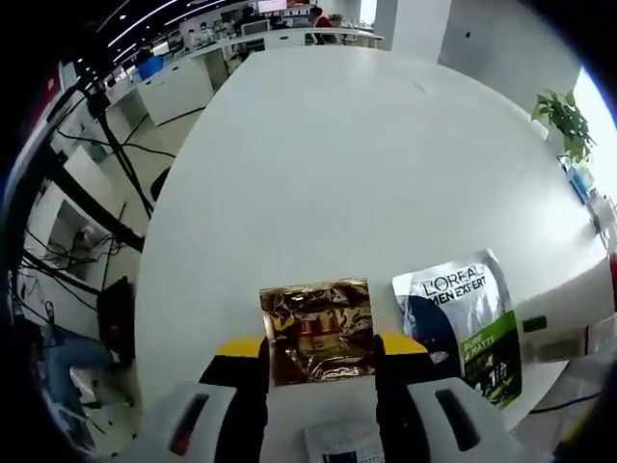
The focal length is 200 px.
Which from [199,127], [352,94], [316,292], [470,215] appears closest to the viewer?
[316,292]

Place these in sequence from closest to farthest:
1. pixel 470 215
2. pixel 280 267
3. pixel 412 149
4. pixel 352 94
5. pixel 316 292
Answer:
pixel 316 292, pixel 280 267, pixel 470 215, pixel 412 149, pixel 352 94

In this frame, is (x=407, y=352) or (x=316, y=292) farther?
(x=316, y=292)

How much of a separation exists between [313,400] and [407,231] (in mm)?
143

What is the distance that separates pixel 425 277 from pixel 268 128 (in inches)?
9.15

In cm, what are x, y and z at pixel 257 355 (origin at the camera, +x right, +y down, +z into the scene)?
(-2.8, 5.1, 8.1)

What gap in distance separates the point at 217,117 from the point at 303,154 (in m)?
0.187

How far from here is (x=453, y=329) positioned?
115 millimetres

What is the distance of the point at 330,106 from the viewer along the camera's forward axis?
0.793 ft

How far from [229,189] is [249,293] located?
0.332 feet

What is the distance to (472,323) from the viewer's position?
0.376 feet

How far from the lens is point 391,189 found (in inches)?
6.77

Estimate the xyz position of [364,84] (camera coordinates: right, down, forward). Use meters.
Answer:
(0.089, -0.303, 0.293)

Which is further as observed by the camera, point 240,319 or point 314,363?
point 240,319

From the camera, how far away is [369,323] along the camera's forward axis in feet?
0.334

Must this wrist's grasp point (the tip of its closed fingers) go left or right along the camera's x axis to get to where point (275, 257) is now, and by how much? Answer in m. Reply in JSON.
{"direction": "left", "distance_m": 0.029}

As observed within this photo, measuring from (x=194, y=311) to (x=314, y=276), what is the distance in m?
0.096

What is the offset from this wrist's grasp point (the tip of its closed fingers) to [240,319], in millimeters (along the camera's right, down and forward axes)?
(-51, 2, 1)

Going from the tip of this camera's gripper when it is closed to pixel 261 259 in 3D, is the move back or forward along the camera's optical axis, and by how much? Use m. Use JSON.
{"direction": "forward", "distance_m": 0.020}

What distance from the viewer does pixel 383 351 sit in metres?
0.081

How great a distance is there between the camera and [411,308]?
12.5 cm

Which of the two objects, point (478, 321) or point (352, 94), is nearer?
point (478, 321)

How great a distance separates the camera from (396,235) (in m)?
0.152

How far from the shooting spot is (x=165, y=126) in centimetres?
164.2

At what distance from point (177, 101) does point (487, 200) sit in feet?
9.072

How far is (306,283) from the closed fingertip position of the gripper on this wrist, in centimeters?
2.7

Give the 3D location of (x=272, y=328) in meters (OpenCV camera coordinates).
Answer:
(-0.025, 0.047, 0.104)
